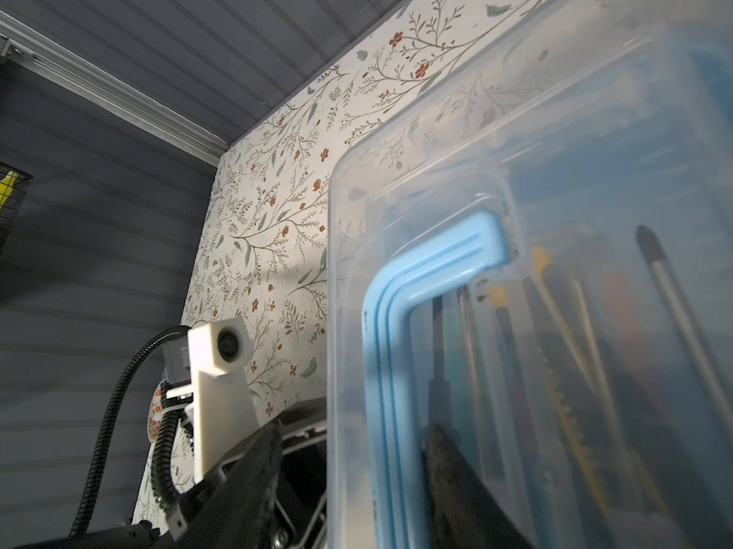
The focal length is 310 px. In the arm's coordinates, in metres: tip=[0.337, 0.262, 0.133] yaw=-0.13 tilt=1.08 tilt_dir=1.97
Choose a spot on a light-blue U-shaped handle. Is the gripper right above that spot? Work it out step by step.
Light-blue U-shaped handle: at (402, 500)
Spot straight below the gripper: (365, 441)
Gap right in the picture: about 0.012 m
Gap up in the picture: about -0.015 m
Picture right, in the arm's axes = (cos(yaw), sin(yaw)) = (cos(-0.13), sin(-0.13)) = (0.992, -0.130)
Picture up, in the arm's axes = (-sin(yaw), cos(yaw)) = (0.130, 0.992)
Move = gap right * picture right + gap up * picture up = 0.012 * (0.992, -0.130) + (-0.015) * (0.130, 0.992) = (0.010, -0.016) m
Target = tip + move = (0.337, 0.262) + (0.010, -0.016) = (0.347, 0.246) m
Distance to move = sqrt(0.010^2 + (-0.016)^2) = 0.019 m
Lined up (within 0.02 m)? 0.019 < 0.02, so yes
